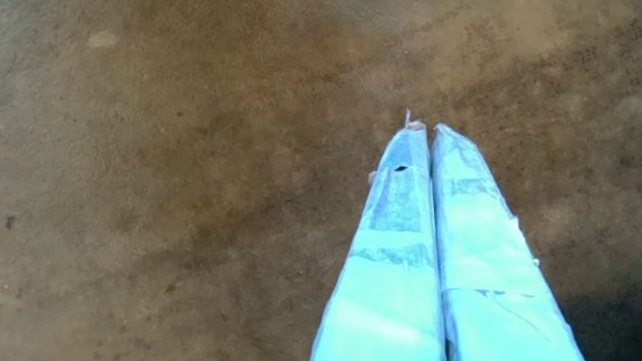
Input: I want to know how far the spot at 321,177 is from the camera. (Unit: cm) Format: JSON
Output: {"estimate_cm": 56.0}
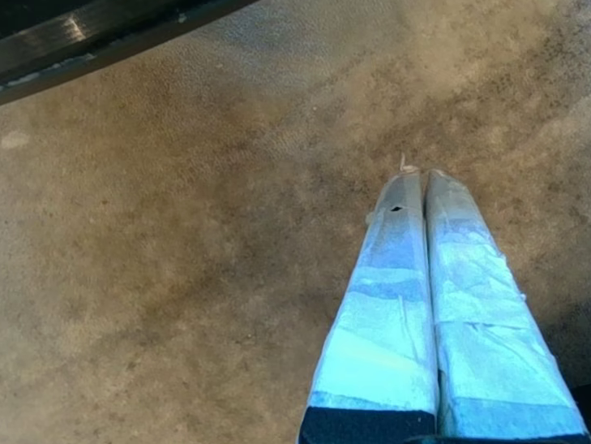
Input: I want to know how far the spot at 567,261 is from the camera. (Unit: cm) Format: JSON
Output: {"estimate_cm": 49.4}
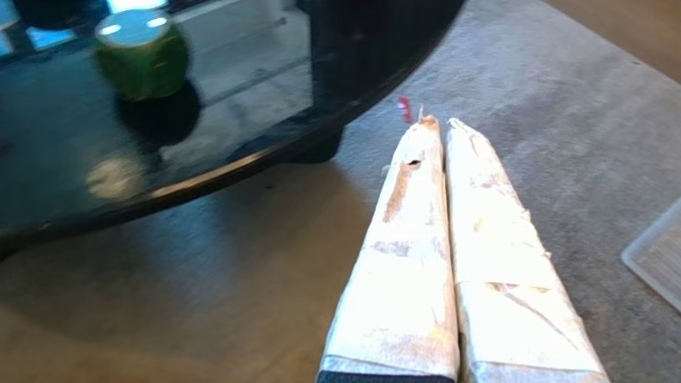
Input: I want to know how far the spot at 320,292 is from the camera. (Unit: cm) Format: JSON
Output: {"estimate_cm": 80.6}
